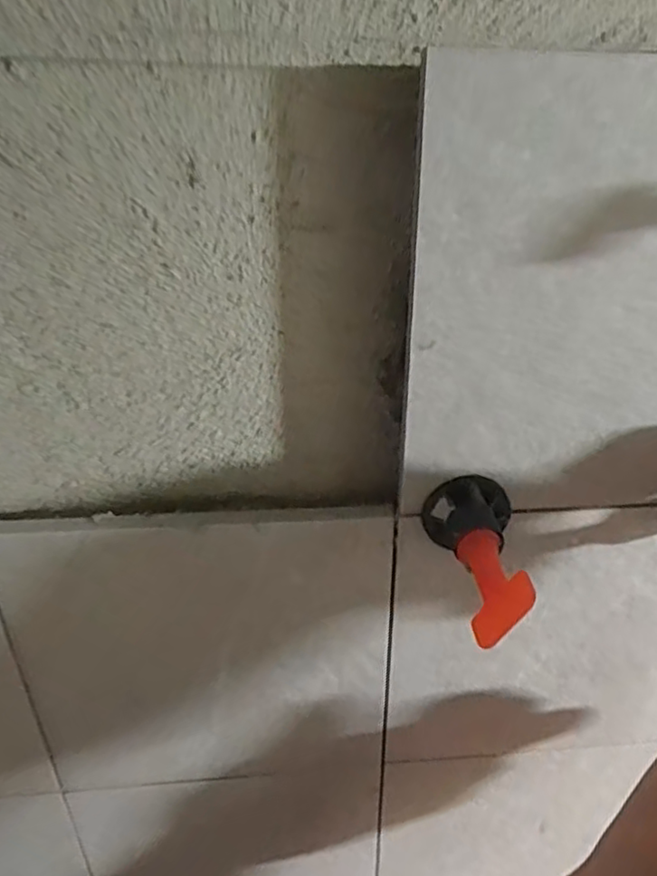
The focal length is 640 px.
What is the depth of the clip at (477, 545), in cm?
21.1
